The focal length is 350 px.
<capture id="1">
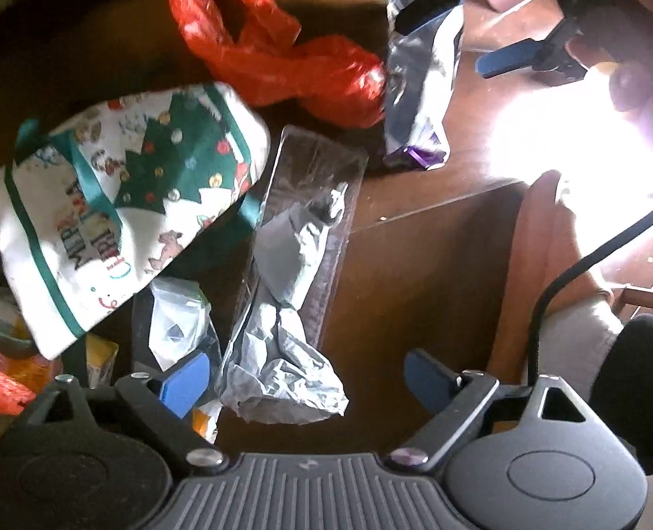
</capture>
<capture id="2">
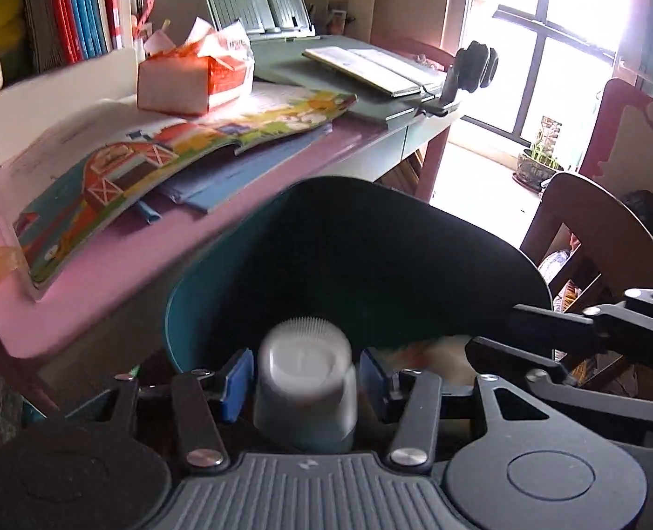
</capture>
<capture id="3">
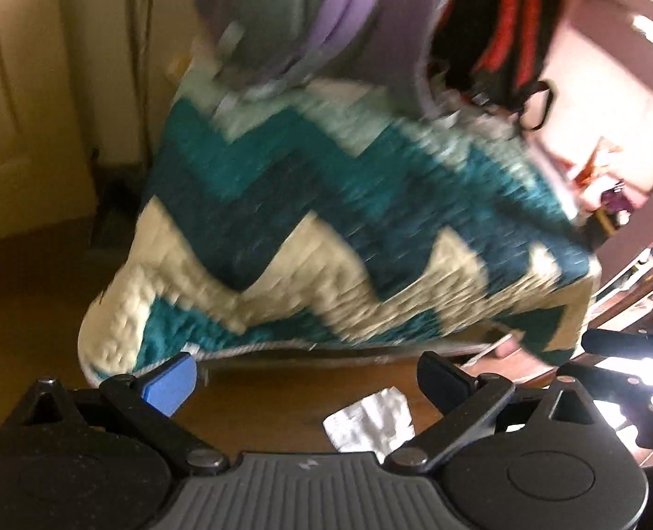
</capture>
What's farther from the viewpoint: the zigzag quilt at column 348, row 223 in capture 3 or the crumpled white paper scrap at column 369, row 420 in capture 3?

Probably the crumpled white paper scrap.

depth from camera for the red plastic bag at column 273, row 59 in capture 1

Roughly 18.2 centimetres.

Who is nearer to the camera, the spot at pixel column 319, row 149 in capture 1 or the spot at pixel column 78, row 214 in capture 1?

The spot at pixel column 78, row 214 in capture 1 is closer.

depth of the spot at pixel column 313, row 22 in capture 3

30.9 centimetres from the camera.

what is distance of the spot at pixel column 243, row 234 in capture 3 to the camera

Somewhere near 28.5 centimetres.

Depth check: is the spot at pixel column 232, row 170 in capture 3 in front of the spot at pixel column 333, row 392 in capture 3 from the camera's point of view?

yes

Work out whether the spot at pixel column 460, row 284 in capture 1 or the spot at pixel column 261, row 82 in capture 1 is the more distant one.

It's the spot at pixel column 460, row 284 in capture 1.

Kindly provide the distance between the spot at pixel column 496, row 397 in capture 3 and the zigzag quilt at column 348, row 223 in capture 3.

My estimate is 25.3 centimetres.

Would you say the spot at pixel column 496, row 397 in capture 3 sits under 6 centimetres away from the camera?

no

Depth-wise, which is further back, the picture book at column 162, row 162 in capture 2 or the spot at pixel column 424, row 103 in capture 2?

The more distant is the spot at pixel column 424, row 103 in capture 2.

